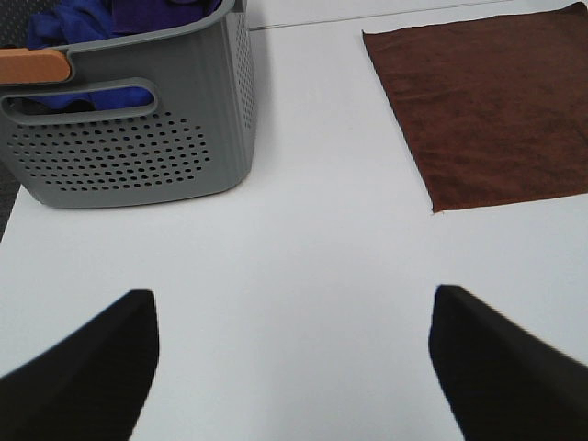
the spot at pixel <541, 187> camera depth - 45.6 centimeters
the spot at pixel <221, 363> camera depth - 36.3 centimeters
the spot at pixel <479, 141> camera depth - 50.2 centimeters
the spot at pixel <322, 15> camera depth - 69.5 centimeters
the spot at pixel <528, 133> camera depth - 50.5 centimeters
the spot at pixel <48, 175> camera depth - 42.5 centimeters
